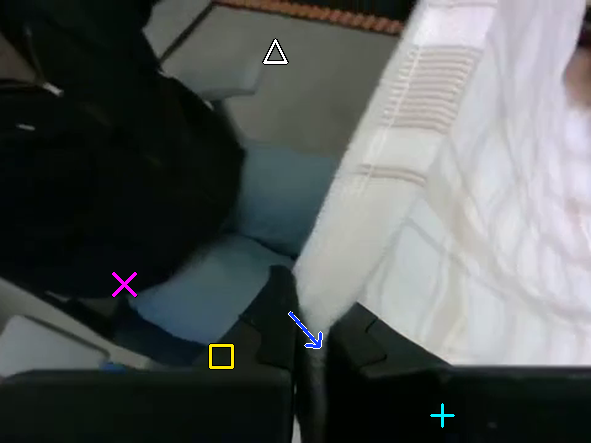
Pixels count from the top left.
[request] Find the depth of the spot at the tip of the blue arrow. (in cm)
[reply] The depth is 8.0cm.
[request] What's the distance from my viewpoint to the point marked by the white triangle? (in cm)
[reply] Estimated at 192.4cm.
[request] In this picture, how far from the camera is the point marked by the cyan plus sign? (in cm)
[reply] Estimated at 3.9cm.
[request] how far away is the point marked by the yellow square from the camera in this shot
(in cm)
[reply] Somewhere near 6.1cm.
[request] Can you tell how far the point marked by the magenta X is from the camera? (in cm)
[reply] I'd estimate 52.9cm.
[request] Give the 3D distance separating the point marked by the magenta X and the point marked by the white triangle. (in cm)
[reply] Best guess: 167.0cm.
